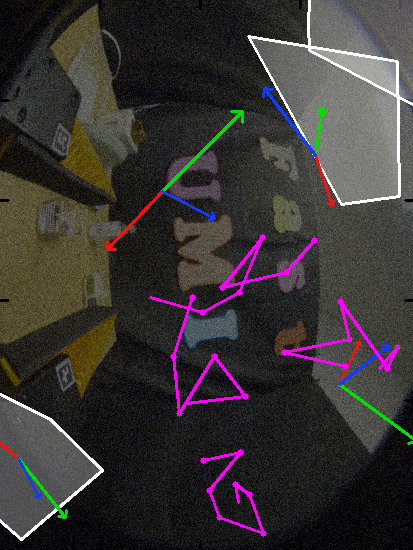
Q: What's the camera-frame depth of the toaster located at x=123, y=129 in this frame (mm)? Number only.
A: 475
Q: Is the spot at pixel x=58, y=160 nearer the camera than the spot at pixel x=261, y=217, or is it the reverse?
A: spot at pixel x=58, y=160
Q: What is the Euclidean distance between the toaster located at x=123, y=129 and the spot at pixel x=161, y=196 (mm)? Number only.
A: 456
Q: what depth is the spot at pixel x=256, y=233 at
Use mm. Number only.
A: 1032
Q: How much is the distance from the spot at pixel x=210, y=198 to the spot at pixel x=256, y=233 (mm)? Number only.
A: 332
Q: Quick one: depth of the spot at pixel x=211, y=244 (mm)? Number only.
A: 970
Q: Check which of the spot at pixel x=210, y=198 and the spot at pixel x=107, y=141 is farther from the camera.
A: spot at pixel x=210, y=198
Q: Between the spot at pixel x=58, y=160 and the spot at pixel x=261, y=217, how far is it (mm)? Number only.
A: 1103
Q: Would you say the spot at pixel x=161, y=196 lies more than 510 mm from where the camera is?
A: yes
